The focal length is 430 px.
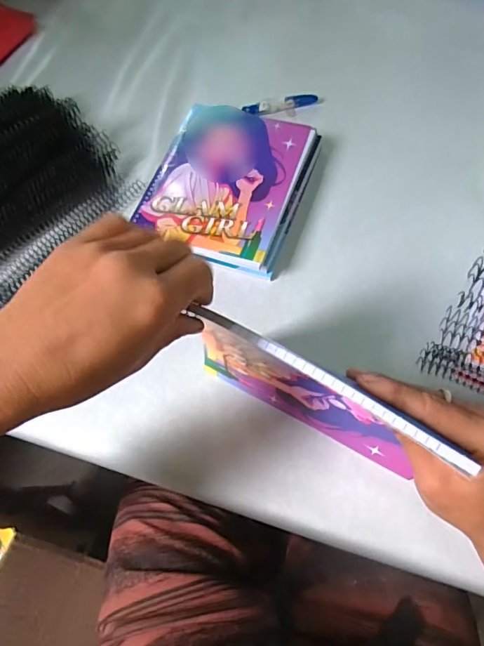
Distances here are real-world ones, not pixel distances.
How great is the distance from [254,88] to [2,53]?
0.373 meters

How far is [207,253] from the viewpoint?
0.419 m

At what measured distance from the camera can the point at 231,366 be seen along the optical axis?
370 millimetres

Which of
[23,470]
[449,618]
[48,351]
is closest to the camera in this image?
[48,351]

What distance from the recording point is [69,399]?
0.204 metres

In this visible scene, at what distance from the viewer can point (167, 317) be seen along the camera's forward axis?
0.207 m

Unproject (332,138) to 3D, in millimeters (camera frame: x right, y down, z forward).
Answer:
(112, -227, 530)

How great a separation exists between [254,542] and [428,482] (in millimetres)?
289

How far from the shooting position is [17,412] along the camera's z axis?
0.190 metres

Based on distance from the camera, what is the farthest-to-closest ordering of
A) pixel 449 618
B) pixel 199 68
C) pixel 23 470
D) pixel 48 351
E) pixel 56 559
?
pixel 23 470, pixel 199 68, pixel 56 559, pixel 449 618, pixel 48 351

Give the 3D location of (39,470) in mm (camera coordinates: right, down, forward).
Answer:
(-521, 378, 1105)

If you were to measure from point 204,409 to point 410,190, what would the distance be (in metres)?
0.344

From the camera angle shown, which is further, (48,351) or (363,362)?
(363,362)

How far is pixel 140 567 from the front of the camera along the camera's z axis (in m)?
0.454

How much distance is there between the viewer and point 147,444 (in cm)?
37.5

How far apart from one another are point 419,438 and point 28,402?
0.195 m

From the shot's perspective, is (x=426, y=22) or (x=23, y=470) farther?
(x=23, y=470)

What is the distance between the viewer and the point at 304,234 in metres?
0.464

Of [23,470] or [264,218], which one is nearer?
[264,218]

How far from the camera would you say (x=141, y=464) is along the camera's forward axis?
373 mm

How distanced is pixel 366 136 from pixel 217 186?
8.61 inches

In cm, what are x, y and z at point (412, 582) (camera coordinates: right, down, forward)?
(16.3, 24.7, 40.9)

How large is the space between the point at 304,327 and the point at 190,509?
0.263 meters
